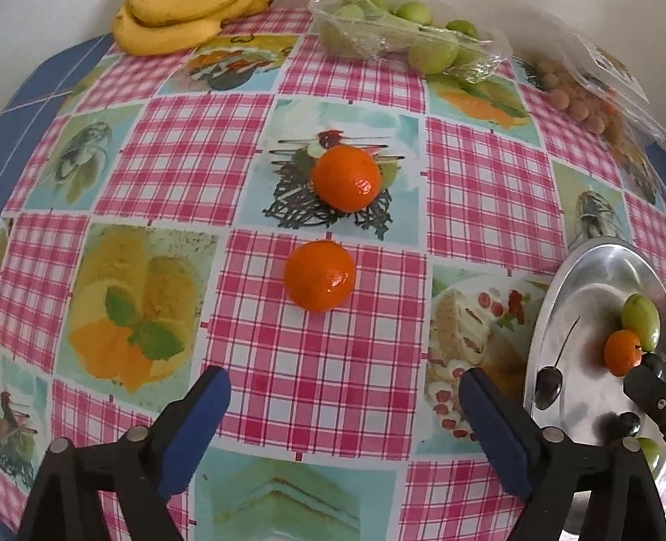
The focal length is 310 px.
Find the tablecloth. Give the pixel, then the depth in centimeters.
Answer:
(327, 381), 16.0 centimeters

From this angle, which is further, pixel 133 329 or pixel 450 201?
pixel 450 201

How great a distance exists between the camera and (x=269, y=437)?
0.148 metres

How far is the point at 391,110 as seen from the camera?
0.222 metres

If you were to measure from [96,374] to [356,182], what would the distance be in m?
0.201

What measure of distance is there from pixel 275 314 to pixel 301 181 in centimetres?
8.8

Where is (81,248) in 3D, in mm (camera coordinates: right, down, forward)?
(-187, -18, 176)

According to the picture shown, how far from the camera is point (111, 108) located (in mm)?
220

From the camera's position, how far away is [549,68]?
25.9 centimetres

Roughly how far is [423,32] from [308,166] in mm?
155

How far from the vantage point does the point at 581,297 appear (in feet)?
0.590

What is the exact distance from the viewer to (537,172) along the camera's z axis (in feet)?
0.708

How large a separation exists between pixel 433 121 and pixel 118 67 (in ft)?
1.203

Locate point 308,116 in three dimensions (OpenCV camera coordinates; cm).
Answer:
(-1.9, -11.7, 21.6)

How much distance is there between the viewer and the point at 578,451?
51 mm

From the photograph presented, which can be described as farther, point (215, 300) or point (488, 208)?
point (488, 208)

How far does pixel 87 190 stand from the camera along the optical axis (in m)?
0.191

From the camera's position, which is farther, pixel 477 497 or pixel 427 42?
pixel 427 42

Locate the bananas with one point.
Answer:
(185, 10)
